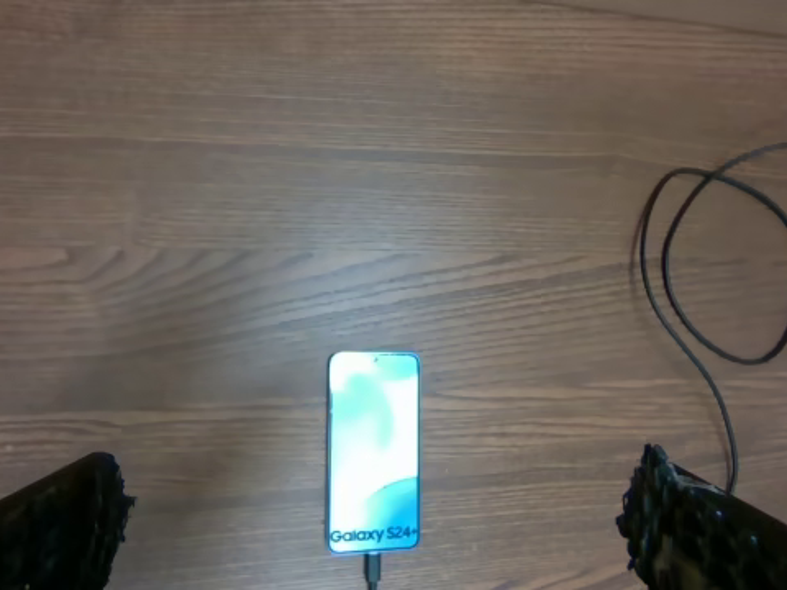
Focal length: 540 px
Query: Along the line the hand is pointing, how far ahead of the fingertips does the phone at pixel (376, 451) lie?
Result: 26cm
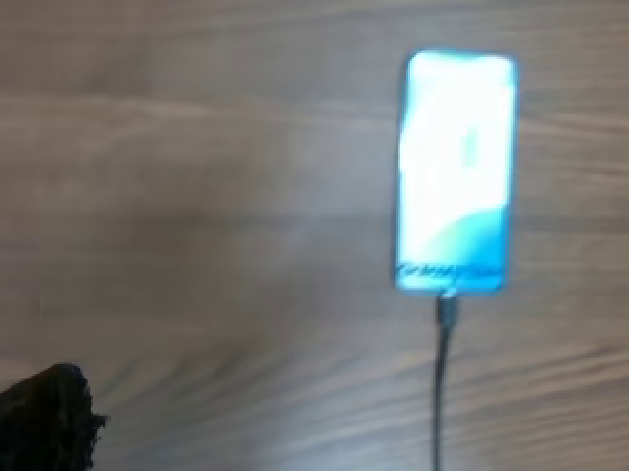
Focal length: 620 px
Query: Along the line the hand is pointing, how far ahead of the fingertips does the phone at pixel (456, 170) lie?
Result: 30cm
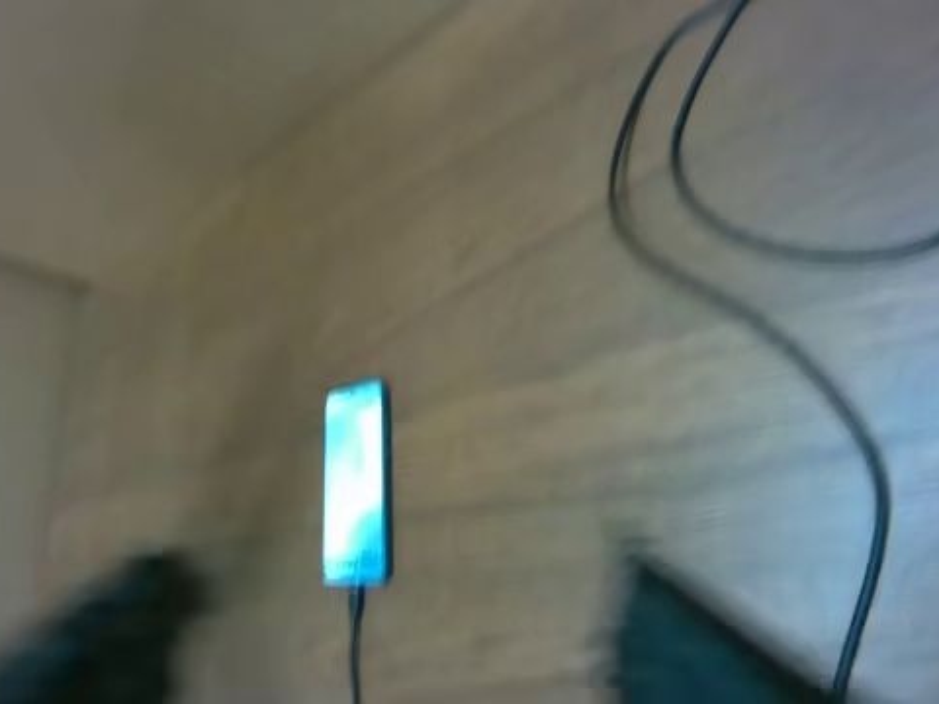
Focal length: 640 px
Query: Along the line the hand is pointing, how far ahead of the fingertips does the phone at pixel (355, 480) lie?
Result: 36cm
